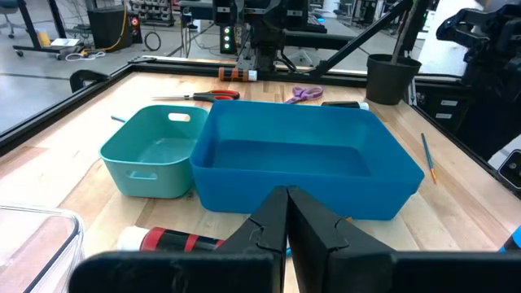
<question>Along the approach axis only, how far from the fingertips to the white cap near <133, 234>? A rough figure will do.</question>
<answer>I'd say 10 centimetres.</answer>
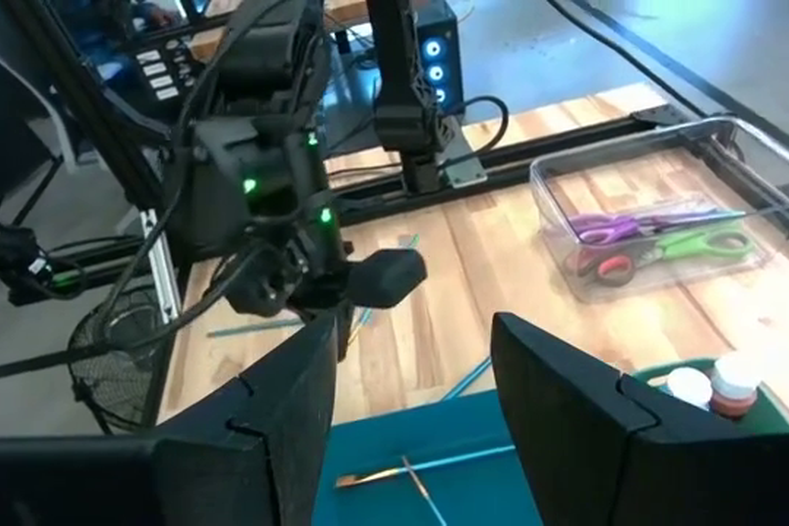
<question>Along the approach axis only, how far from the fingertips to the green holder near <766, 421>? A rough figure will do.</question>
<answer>I'd say 19 centimetres.</answer>
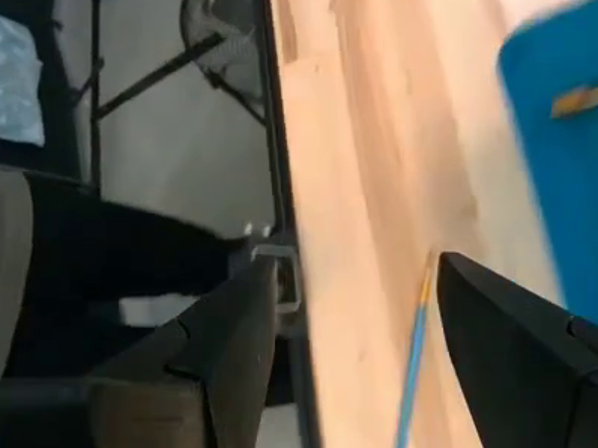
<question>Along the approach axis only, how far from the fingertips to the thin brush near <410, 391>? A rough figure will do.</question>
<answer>I'd say 15 centimetres.</answer>
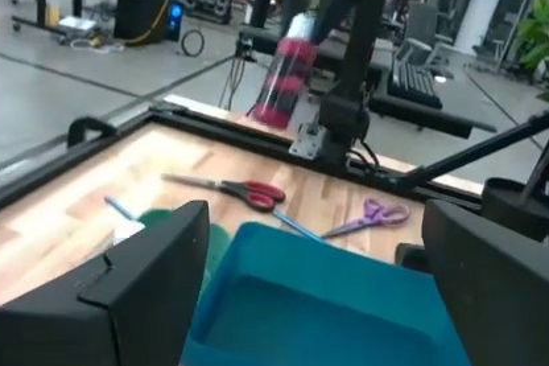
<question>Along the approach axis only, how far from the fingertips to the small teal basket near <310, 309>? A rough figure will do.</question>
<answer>I'd say 29 centimetres.</answer>
